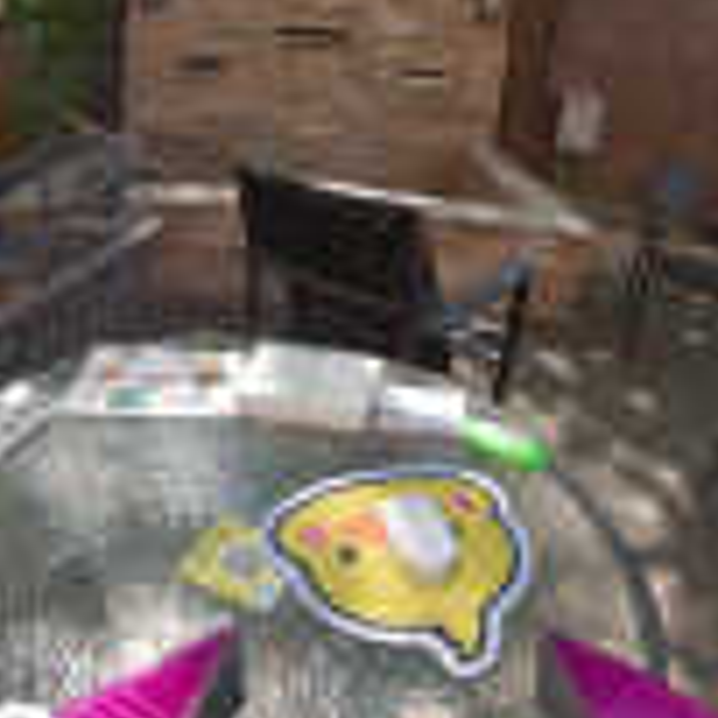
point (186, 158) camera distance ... 3.75 m
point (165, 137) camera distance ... 3.89 m
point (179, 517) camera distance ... 0.54 m
